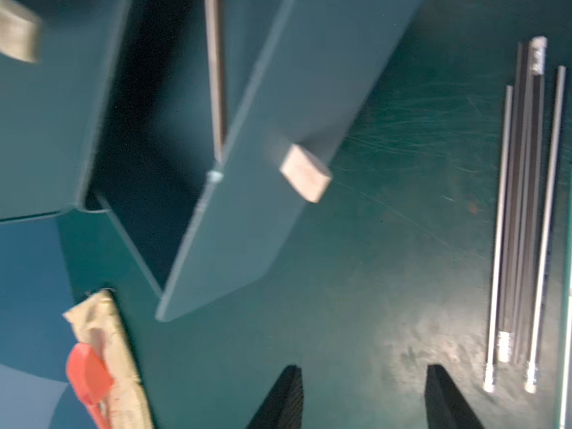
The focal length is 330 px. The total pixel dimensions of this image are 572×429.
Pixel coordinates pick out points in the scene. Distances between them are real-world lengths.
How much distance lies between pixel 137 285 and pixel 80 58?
38.7cm

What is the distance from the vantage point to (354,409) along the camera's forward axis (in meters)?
0.282

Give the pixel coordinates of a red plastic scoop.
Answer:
(86, 384)

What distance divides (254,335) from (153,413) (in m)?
0.245

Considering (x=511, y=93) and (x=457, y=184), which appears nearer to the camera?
(x=511, y=93)

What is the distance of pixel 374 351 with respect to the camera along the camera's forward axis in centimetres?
26.3

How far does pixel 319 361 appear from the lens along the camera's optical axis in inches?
11.88

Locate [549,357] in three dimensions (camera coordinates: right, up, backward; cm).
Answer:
(16.5, -8.4, -18.0)

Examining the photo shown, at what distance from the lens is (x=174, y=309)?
176 mm

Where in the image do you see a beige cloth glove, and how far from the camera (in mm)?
[124,414], 529 mm

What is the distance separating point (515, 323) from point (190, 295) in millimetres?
196

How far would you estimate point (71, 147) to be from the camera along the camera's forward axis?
0.178 m

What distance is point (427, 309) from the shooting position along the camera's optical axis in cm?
23.0

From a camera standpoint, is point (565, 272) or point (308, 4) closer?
point (308, 4)

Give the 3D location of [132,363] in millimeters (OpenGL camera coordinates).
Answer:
(-204, -193, -520)

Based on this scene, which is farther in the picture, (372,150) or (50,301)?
(50,301)

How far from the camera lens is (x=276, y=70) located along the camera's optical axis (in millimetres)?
116

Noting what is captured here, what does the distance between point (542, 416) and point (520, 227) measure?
116mm

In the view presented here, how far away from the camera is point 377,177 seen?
0.807ft
